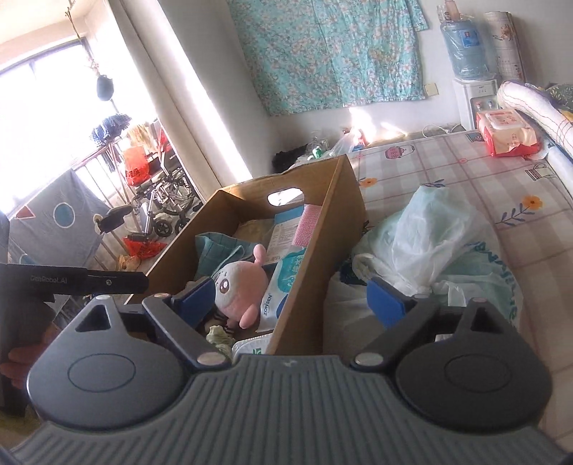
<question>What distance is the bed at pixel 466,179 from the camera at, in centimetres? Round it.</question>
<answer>Roughly 46 cm</answer>
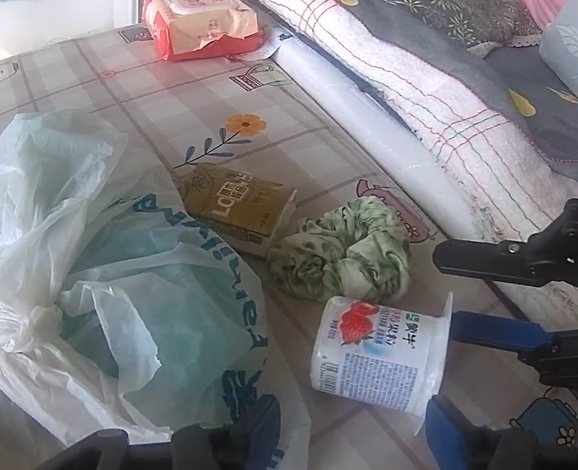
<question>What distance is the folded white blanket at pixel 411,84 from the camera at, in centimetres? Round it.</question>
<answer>Roughly 40 cm</answer>
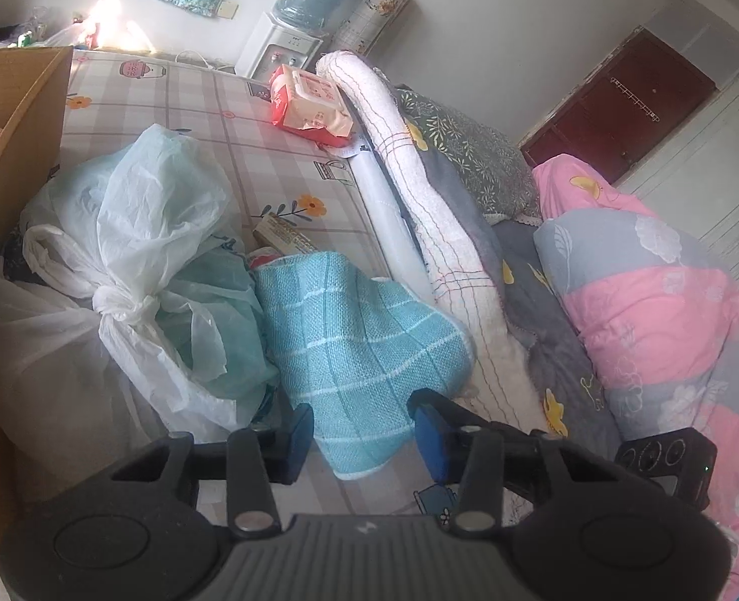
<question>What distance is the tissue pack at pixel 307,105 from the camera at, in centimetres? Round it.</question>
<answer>Roughly 46 cm</answer>
